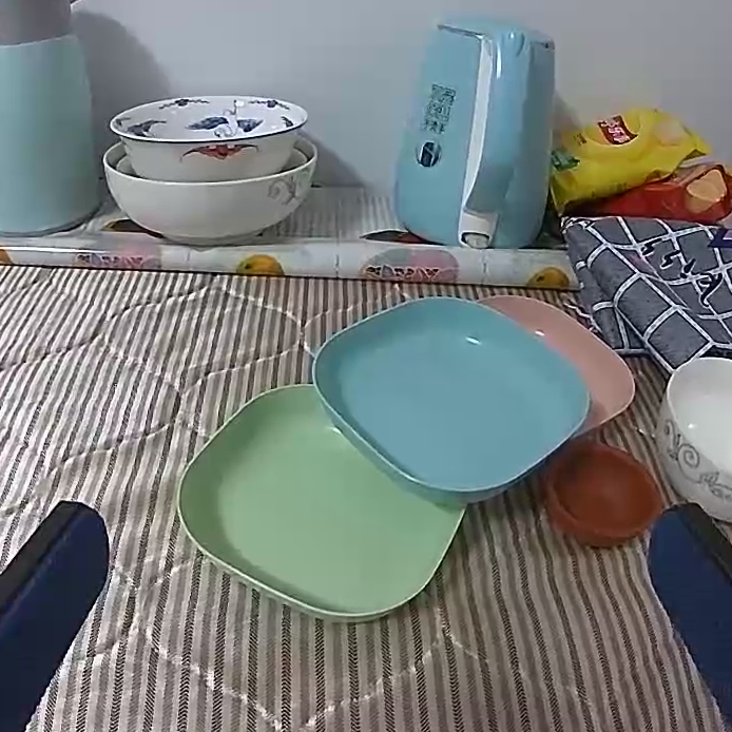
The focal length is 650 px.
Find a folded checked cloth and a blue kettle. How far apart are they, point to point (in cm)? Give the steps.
Folded checked cloth: pixel (719, 292), depth ≈ 51.4 cm
Blue kettle: pixel (482, 150), depth ≈ 48.0 cm
Offset across the image ≈ 24.3 cm
Depth offset = 51.4 - 48.0 = 3.4 cm
Total distance = √(offset across the image² + depth offset²) = √(24.3² + 3.4²) = 24.5 cm
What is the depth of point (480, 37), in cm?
48.7
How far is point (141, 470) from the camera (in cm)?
35.9
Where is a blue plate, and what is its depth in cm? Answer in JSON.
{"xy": [450, 395], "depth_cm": 38.3}
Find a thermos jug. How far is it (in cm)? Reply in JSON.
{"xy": [29, 108], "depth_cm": 48.6}
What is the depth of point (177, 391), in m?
0.417
